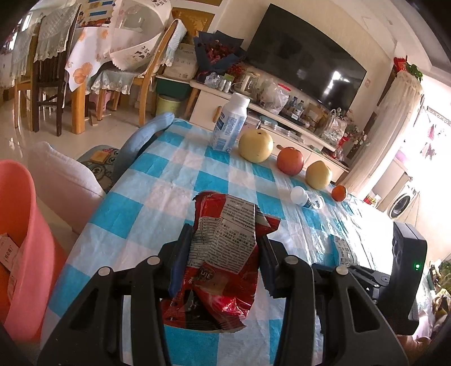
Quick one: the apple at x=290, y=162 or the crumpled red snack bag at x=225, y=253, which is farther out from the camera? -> The apple
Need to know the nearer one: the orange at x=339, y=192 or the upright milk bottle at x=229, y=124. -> The upright milk bottle
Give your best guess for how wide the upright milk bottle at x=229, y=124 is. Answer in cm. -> 5.6cm
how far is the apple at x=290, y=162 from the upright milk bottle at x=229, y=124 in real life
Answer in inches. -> 7.2in
